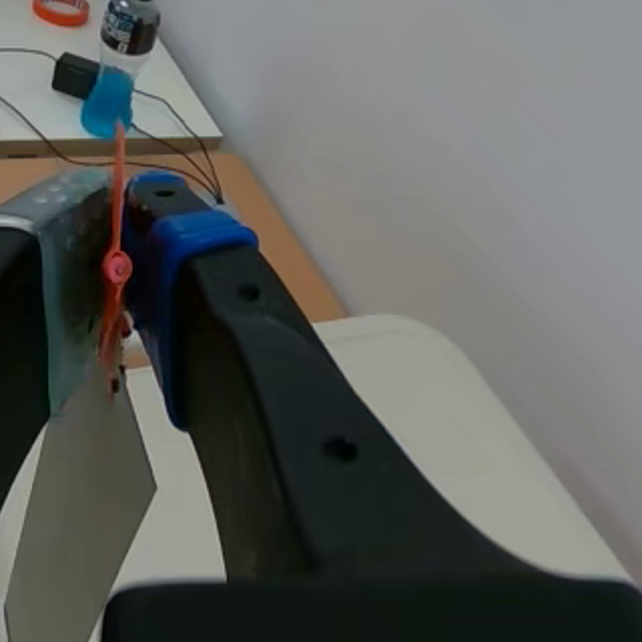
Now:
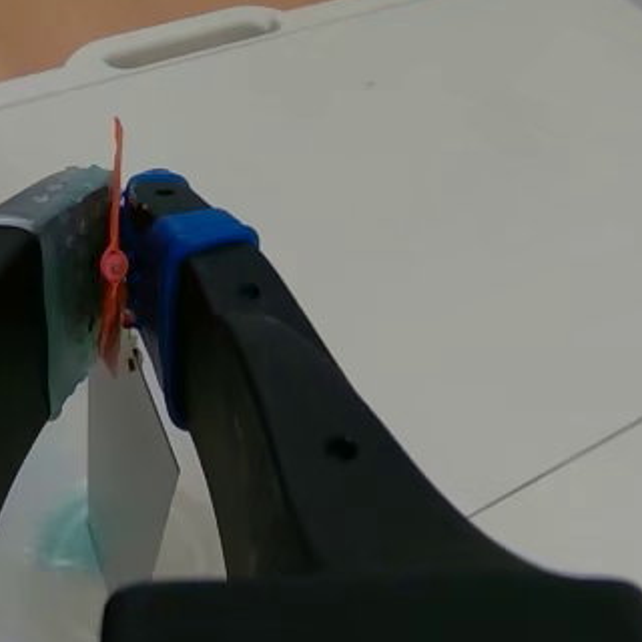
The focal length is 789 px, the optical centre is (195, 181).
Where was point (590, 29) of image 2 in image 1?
[443, 391]
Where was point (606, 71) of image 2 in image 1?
[447, 435]
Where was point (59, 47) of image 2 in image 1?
hidden
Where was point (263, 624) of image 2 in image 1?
on the gripper
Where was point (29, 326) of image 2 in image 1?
on the gripper
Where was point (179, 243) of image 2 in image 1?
on the gripper
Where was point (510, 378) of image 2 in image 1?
out of view
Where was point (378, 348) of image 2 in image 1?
out of view
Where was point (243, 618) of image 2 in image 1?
on the gripper
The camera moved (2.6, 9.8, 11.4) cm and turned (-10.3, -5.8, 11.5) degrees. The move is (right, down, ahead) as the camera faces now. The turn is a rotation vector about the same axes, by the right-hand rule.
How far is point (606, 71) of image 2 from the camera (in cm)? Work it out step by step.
In image 1: (447, 435)
Lens distortion: small
Without the rotation = (447, 435) rotated by (10.3, 5.8, -11.5) degrees = (560, 231)
Disparity in y = 231 − 71 = 160 px
Pixels from centre = 231 − 181 = 50 px
Depth = (focal length × move down − pixels from centre × move ahead) / disparity = (789 × 9.8 − 50 × 11.4) / 160 = (7732.2 − 570) / 160 = 7162.2 / 160 = 44.8 cm
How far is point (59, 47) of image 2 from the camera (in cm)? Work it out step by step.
In image 1: hidden, so can't triangulate
Estimated depth ≈ 76.0 cm
